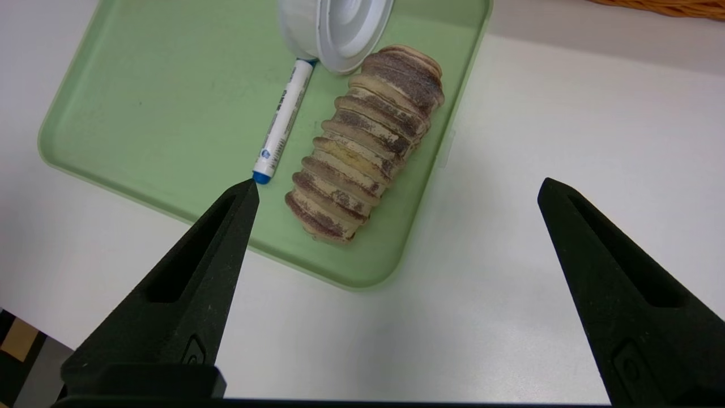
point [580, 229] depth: 0.091 m
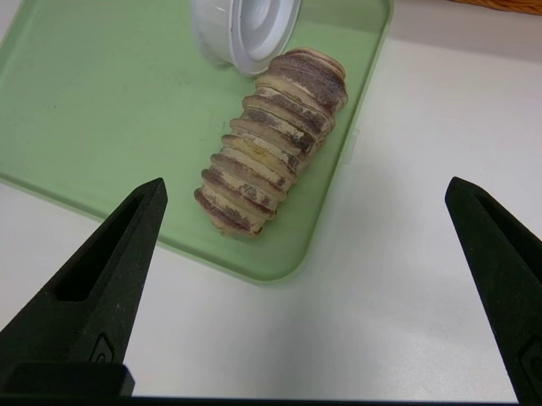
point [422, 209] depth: 0.268 m
